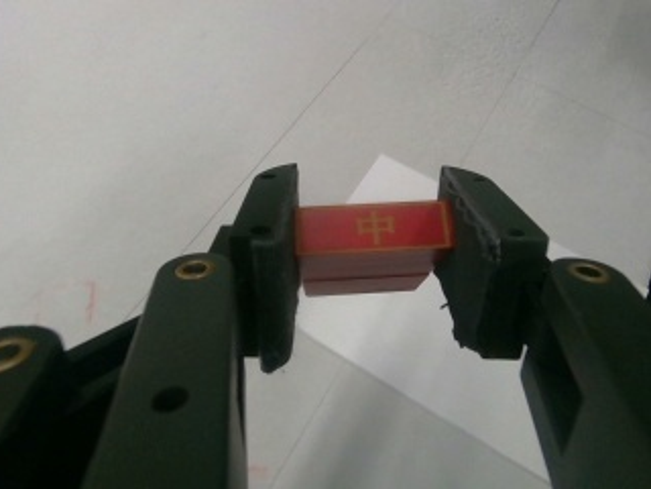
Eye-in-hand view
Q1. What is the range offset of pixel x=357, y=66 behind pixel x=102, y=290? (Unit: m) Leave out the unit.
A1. 0.068

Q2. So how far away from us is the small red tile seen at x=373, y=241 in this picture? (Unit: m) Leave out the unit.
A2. 0.099

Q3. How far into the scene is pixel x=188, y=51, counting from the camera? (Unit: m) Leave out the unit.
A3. 0.272

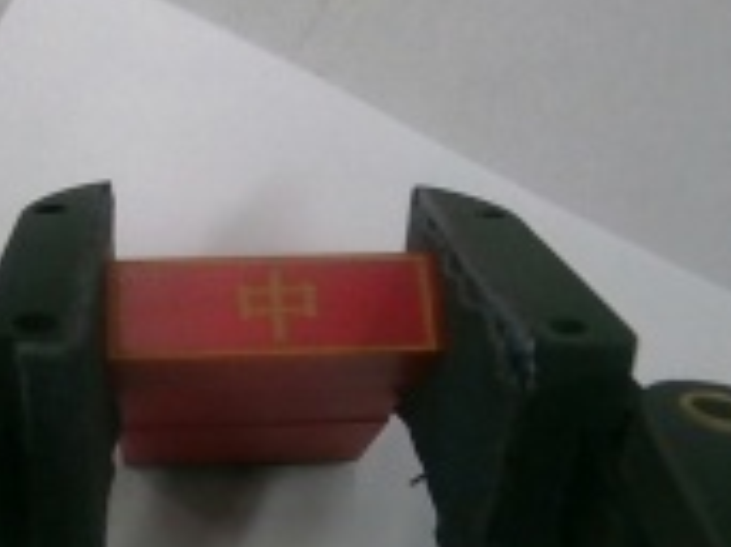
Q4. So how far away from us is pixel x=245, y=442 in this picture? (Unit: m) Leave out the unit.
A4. 0.119

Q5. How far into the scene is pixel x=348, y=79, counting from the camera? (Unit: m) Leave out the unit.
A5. 0.154

